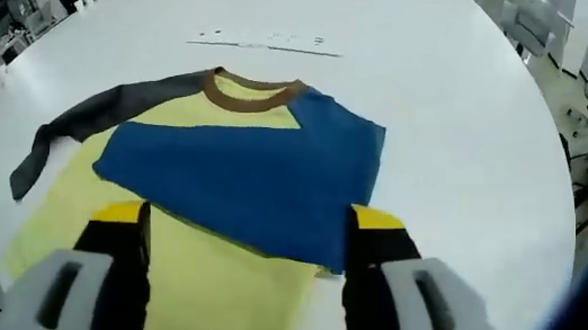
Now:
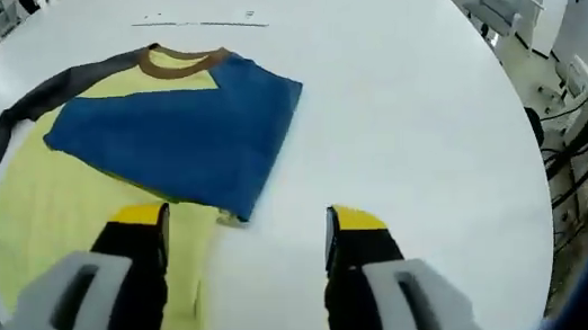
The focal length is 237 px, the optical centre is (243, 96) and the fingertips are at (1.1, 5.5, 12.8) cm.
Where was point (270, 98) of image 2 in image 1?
[357, 143]
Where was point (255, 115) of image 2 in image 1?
[341, 162]
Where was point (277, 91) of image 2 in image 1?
[363, 136]
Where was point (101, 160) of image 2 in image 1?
[163, 198]
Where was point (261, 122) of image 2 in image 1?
[349, 170]
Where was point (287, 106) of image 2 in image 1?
[375, 153]
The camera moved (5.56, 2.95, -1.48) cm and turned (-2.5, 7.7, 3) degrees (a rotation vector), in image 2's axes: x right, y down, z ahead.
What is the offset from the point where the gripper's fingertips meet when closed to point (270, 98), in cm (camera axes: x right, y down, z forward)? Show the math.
Same point in image 1: (357, 143)
Lens distortion: too large to triangulate
Depth by eye: about 24.1 cm
Right of the camera = (x - centre x) * depth / focal length = (270 - 243) * 24.1 / 237 = 2.7 cm
Down from the camera = (y - centre y) * depth / focal length = (98 - 96) * 24.1 / 237 = 0.2 cm
Offset = (right, down, depth) - fingertips = (2.7, 0.2, 24.1) - (1.1, 5.5, 12.8) = (1.6, -5.3, 11.3) cm
If I closed now, would that point be between the fingertips? no
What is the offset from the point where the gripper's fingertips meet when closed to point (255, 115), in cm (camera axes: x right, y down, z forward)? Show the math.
Same point in image 1: (341, 162)
Lens distortion: too large to triangulate
Depth by eye: about 22.8 cm
Right of the camera = (x - centre x) * depth / focal length = (255 - 243) * 22.8 / 237 = 1.2 cm
Down from the camera = (y - centre y) * depth / focal length = (115 - 96) * 22.8 / 237 = 1.8 cm
Offset = (right, down, depth) - fingertips = (1.2, 1.8, 22.8) - (1.1, 5.5, 12.8) = (0.1, -3.7, 10.0) cm
If I closed now, would that point be between the fingertips? no
